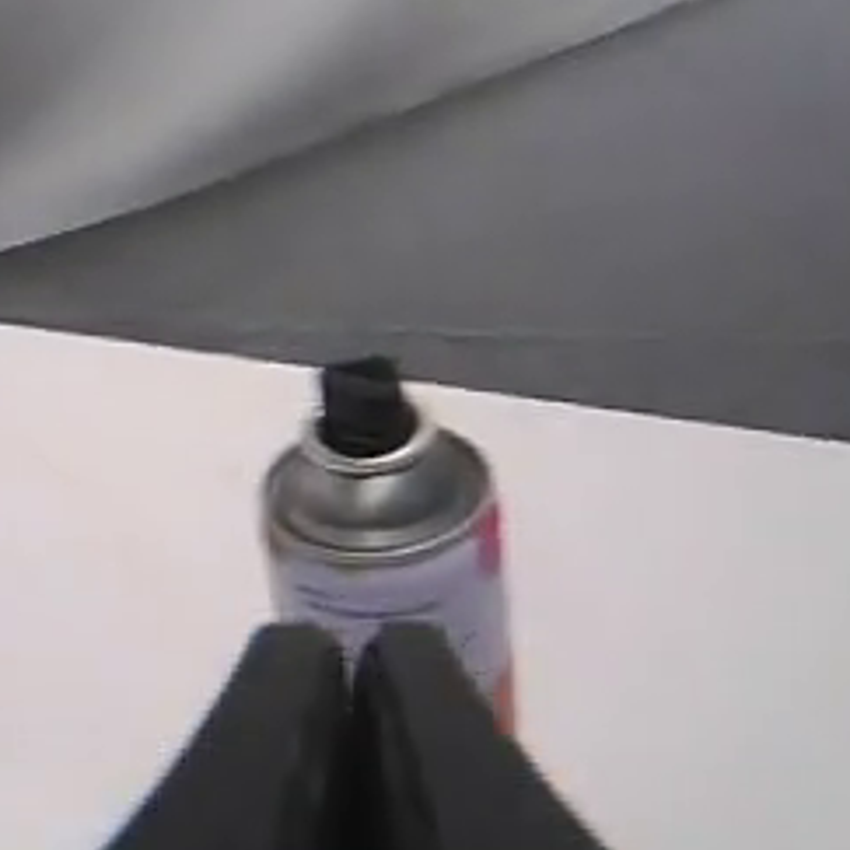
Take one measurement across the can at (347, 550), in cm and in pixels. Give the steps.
Actual span ≈ 5.6 cm
Endpoints: (266, 557), (500, 538)
Span in the image = sqrt((500 - 266)^2 + (557 - 538)^2) = 235 px
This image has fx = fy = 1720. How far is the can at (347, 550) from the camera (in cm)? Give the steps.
Distance from the camera = focal length * actual span / span in the image = 1720 * 5.6 / 235 = 41.0 cm
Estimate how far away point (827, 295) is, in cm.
91.0
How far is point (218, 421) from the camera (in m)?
0.67
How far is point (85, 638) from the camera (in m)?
0.57
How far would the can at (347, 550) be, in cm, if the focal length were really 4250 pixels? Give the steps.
Distance from the camera = focal length * actual span / span in the image = 4250 * 5.6 / 235 = 101.3 cm
